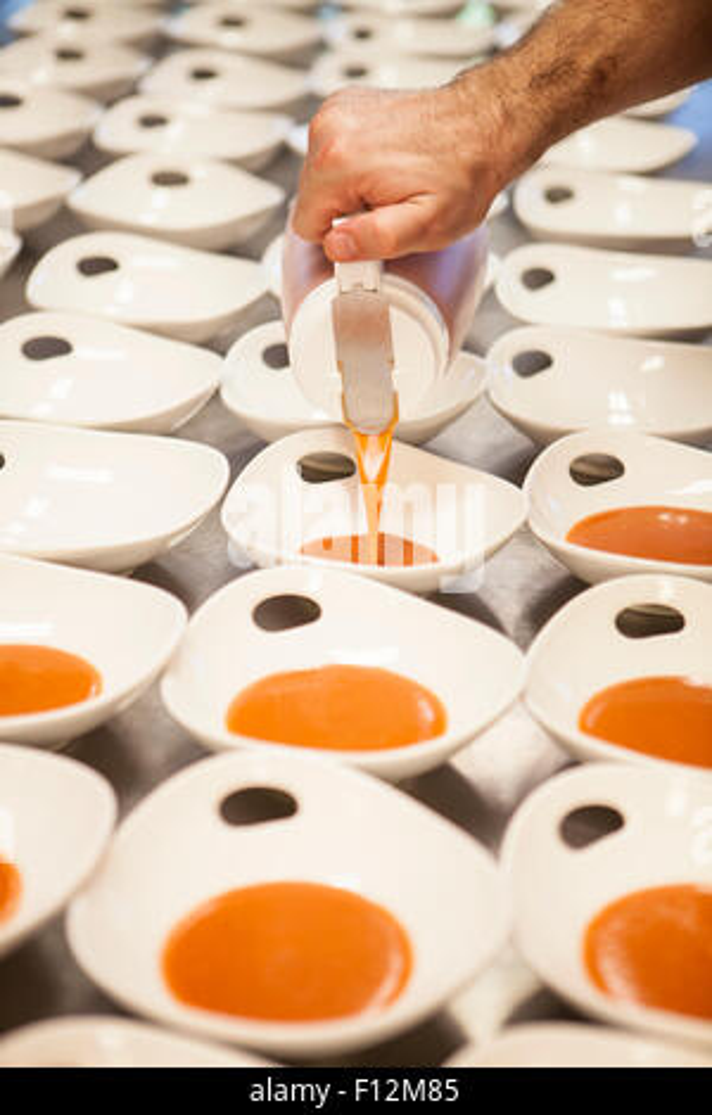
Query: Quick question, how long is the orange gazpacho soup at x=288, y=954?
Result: 115 mm
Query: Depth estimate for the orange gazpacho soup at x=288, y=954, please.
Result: 906 mm
